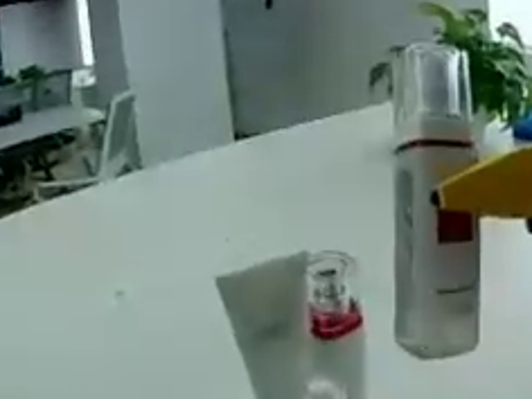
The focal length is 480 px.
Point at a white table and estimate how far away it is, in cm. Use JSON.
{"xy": [25, 323], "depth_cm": 54.7}
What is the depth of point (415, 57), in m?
0.176
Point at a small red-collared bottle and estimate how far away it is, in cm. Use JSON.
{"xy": [334, 305], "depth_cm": 32.2}
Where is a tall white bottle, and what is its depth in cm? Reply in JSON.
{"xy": [436, 242], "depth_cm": 16.9}
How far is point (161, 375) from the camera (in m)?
0.459
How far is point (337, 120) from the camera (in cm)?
152.4
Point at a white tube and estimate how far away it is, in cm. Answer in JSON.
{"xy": [267, 346], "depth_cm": 29.5}
